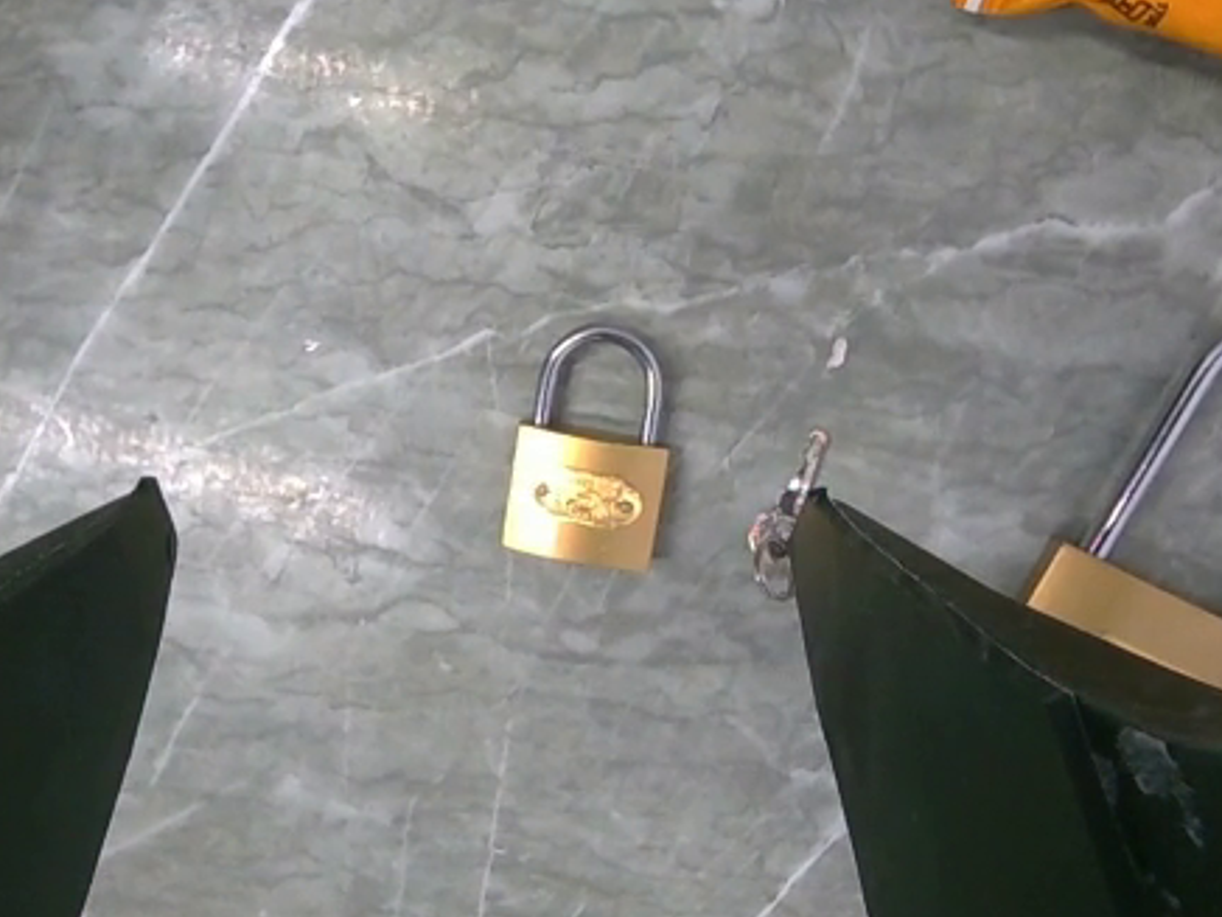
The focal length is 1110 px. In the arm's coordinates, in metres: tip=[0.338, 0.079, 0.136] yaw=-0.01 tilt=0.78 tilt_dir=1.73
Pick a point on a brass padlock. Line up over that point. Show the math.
Brass padlock: at (587, 494)
Spot straight below the gripper: (585, 402)
Offset right in the image ≈ 0.002 m
Offset up in the image ≈ -0.021 m
Image right, in the arm's axes = (cos(yaw), sin(yaw)) = (cos(-0.01), sin(-0.01)) = (1.000, -0.010)
Image up, in the arm's axes = (-sin(yaw), cos(yaw)) = (0.010, 1.000)
Move = offset right * image right + offset up * image up = 0.002 * (1.000, -0.010) + (-0.021) * (0.010, 1.000) = (0.002, -0.021) m
New position = tip + move = (0.338, 0.079) + (0.002, -0.021) = (0.340, 0.058) m
Length of the move = sqrt(0.002^2 + (-0.021)^2) = 0.021 m
Lined up to begin with (within 0.02 m)? 0.021 >= 0.02, so no
